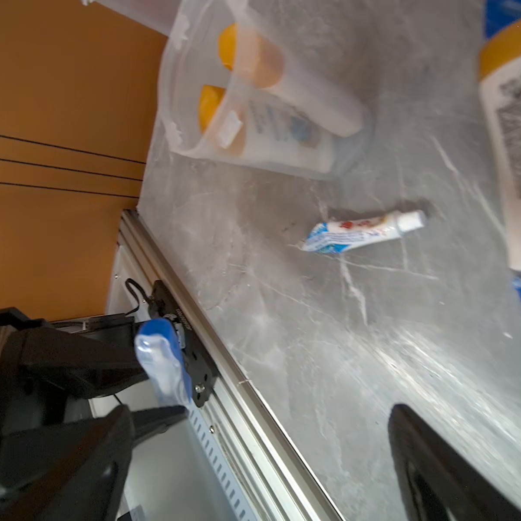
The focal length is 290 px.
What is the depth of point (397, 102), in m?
0.21
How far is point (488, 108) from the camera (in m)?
0.16
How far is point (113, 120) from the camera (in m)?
0.53
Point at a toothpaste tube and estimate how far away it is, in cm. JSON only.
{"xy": [337, 235], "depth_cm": 23.2}
